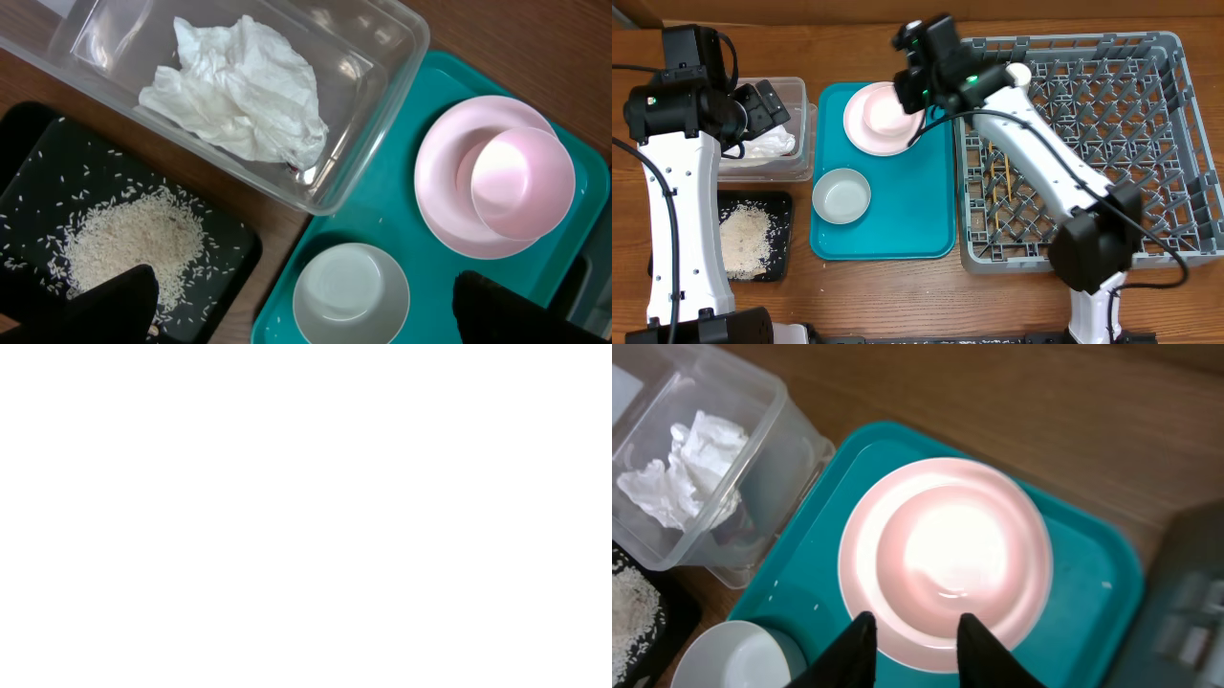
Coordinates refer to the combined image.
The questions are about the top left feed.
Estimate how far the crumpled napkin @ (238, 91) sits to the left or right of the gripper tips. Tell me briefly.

6.3 centimeters to the left to line up with the crumpled napkin @ (238, 91).

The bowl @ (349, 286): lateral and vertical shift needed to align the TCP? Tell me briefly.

Roughly 4.9 centimeters to the right and 20.2 centimeters down.

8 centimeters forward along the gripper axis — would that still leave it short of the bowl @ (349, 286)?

Yes.

